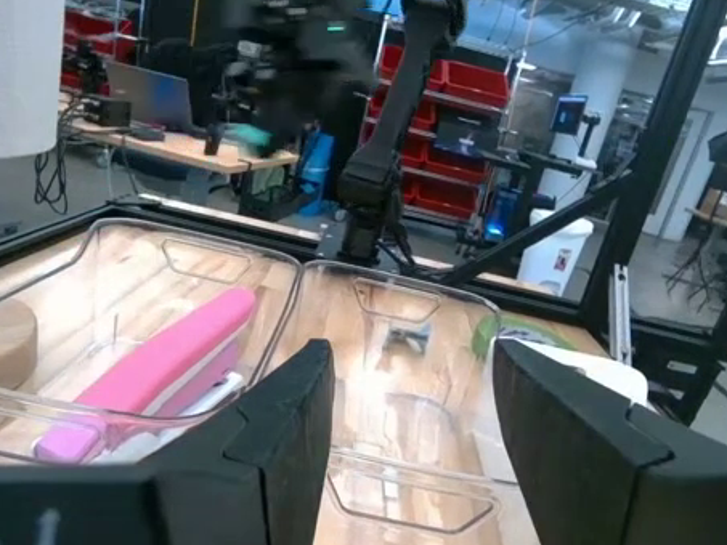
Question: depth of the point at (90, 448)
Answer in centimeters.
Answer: In this image, the depth of the point at (90, 448) is roughly 27.5 cm.

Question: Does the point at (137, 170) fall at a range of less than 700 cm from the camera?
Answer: yep

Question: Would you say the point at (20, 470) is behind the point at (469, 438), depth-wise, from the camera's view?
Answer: nope

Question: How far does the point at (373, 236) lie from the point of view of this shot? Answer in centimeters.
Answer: The distance from the camera to the point at (373, 236) is 75.8 cm.

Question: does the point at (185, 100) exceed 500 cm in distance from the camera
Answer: nope

